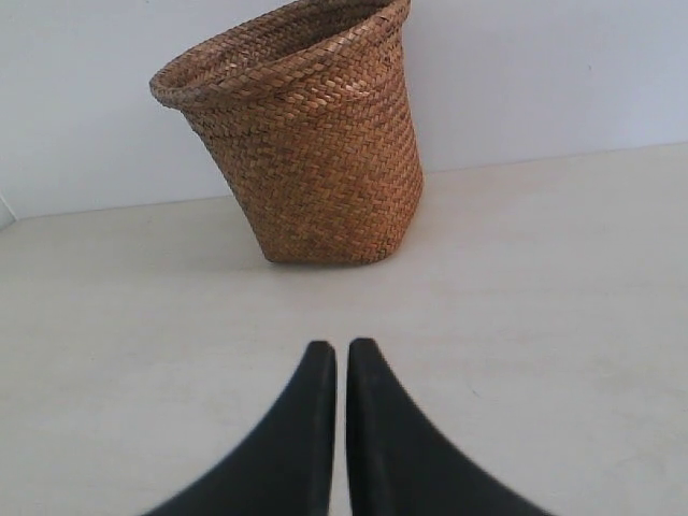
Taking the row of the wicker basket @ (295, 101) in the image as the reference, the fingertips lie below it.
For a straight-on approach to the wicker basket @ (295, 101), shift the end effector 3.5 centimetres left and 2.4 centimetres up.
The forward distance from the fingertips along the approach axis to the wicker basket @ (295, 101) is 34.8 centimetres.
